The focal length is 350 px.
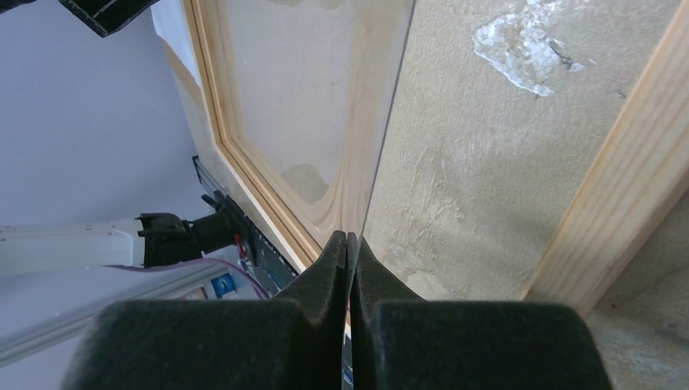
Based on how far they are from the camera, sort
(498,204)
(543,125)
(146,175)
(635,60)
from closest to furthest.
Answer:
(635,60)
(543,125)
(498,204)
(146,175)

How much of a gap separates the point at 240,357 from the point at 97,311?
103.3cm

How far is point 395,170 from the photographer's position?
0.185 meters

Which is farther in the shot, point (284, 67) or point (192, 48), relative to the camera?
point (192, 48)

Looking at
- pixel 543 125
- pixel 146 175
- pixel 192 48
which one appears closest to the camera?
pixel 543 125

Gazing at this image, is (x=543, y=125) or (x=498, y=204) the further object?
(x=498, y=204)

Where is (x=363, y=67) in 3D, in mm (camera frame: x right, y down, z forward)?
(6, -68, 179)

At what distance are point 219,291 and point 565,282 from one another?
3.197 feet

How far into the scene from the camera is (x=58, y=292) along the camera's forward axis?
770mm

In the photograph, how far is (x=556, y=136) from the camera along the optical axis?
0.109 metres

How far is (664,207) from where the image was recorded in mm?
88

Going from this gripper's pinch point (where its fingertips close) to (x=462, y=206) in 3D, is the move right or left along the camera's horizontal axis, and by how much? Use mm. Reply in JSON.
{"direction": "right", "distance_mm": 50}

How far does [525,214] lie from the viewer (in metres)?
0.127

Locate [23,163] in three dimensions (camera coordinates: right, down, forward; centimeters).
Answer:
(-61.8, -7.0, 65.8)

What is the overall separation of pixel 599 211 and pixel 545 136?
1.09 inches

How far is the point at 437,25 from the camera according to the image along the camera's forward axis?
5.19 inches

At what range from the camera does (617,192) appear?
9.5cm

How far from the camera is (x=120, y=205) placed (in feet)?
2.551

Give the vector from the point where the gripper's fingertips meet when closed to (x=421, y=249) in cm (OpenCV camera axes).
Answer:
(3.9, 1.1, 3.9)

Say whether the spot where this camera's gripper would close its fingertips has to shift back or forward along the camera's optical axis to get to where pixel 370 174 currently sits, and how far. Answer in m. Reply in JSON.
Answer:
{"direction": "forward", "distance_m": 0.059}

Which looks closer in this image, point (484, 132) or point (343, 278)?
point (343, 278)

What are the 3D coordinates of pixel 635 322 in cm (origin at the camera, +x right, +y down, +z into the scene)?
(8.8, 3.8, 10.7)

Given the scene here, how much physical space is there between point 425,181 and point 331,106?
8.4 centimetres

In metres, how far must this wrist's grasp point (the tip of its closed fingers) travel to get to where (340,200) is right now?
0.105

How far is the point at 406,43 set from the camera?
149 mm

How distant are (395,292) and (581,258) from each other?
68mm

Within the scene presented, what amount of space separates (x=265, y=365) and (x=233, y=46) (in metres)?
0.358
